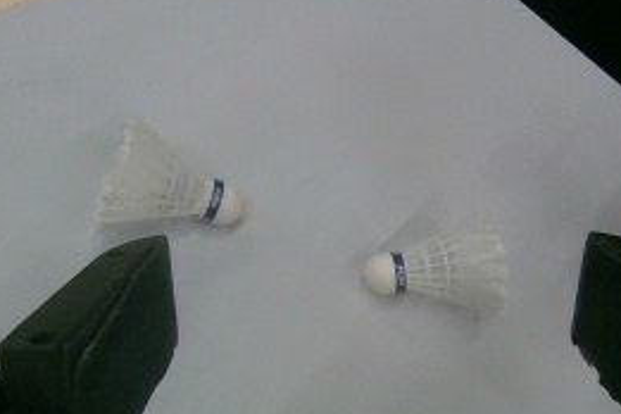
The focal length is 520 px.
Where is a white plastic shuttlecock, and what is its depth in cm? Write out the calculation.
Location: (450, 270)
Opposite edges: (365, 267), (505, 267)
Apparent size = 505 - 365 = 140 px
True size ~ 8.1 cm
Distance = focal length * true size / apparent size = 520 * 8.1 / 140 = 30.1 cm
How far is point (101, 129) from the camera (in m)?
0.322
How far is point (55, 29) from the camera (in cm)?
34.5
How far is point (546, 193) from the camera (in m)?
0.405
